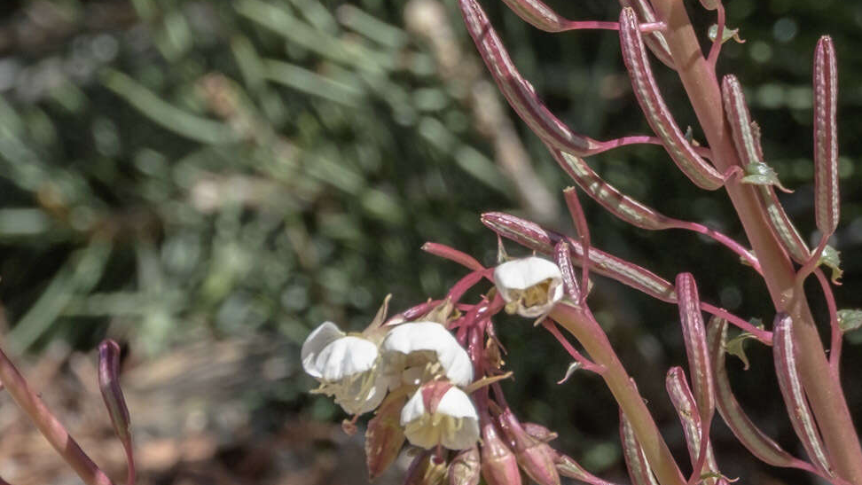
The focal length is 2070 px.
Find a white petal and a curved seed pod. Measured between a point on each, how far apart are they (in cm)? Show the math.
White petal: at (430, 346), depth ≈ 16.9 cm
Curved seed pod: at (593, 254), depth ≈ 18.5 cm
Offset across the image ≈ 1.5 cm
Depth offset = 18.5 - 16.9 = 1.6 cm
Straight-line distance = √(offset across the image² + depth offset²) = √(1.5² + 1.6²) = 2.2 cm
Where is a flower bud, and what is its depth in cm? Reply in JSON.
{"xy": [501, 469], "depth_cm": 17.6}
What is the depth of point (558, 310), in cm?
17.4
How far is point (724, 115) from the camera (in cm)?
18.3
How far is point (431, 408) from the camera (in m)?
0.17
